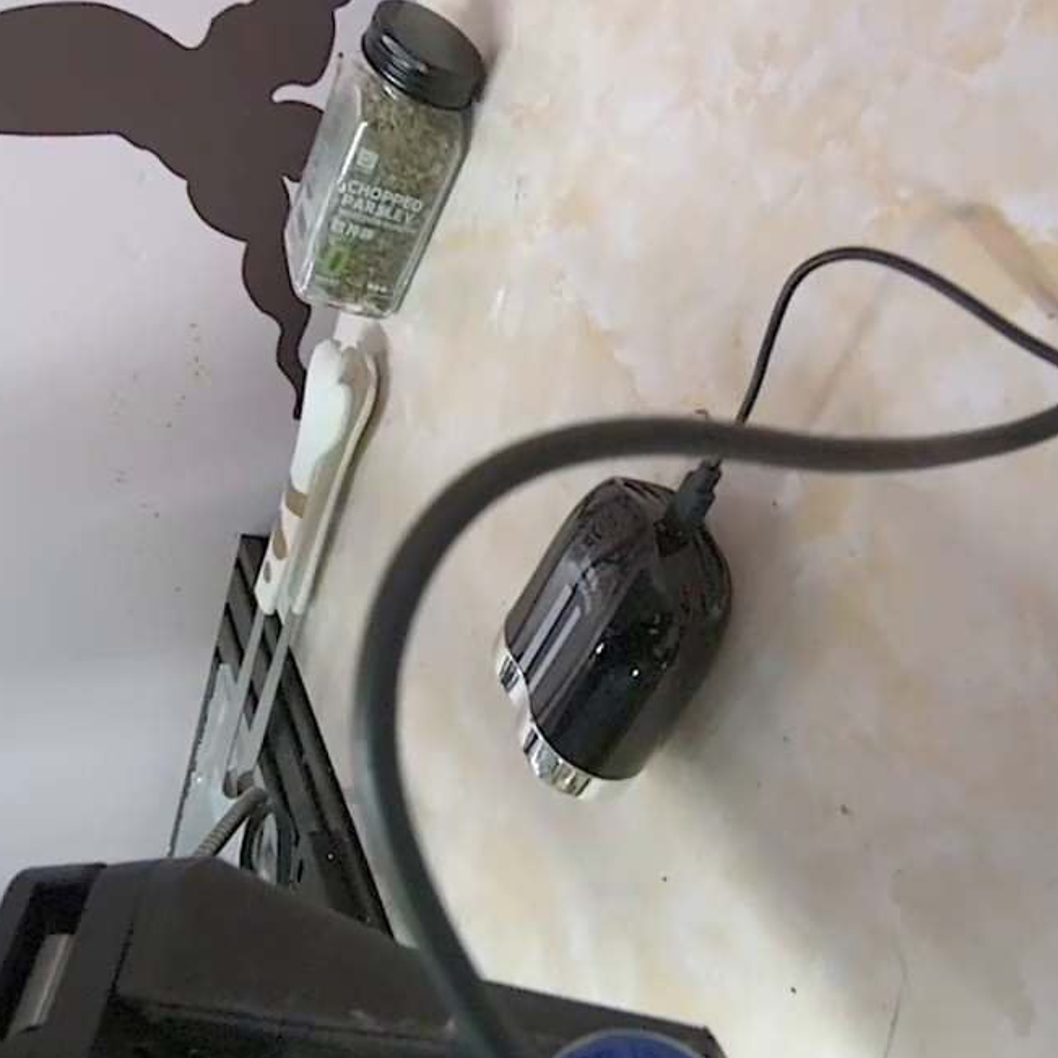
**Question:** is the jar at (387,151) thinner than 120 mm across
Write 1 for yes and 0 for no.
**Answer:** 1

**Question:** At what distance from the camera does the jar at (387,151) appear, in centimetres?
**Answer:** ~40.1 cm

